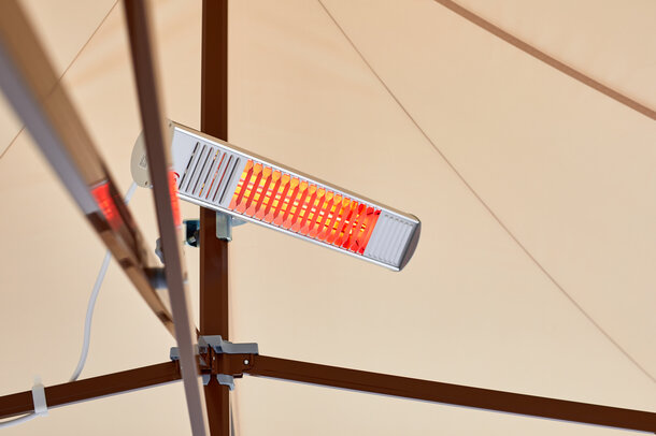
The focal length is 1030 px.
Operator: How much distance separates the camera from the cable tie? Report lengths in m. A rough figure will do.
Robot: It's about 1.6 metres away.
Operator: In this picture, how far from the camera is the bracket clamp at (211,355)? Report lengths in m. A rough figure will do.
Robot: About 1.7 metres from the camera.
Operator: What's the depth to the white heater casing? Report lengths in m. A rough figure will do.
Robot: The white heater casing sits about 1.6 metres away.
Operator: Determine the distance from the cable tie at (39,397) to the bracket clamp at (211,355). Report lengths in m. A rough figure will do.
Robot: Around 0.3 metres.
